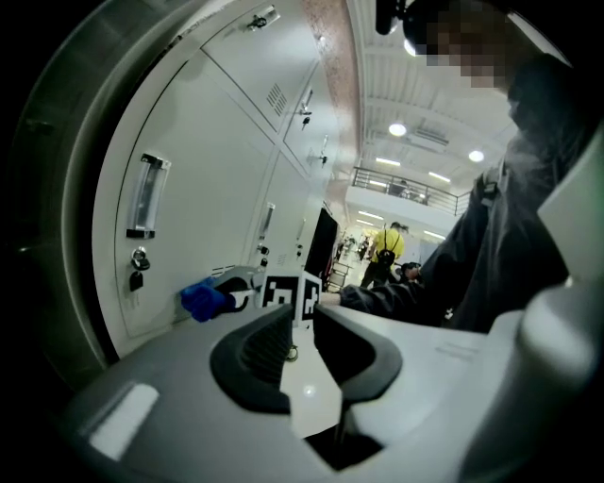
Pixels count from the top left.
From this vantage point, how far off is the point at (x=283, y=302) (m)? approx. 0.169m
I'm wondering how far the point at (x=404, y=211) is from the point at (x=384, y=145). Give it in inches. approx. 93.3in
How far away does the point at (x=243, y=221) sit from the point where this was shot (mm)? approx. 306mm
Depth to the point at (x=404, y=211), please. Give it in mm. approx. 4173mm
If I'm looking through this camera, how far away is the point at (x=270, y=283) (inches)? approx. 7.4in
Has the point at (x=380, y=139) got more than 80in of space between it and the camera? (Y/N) Y
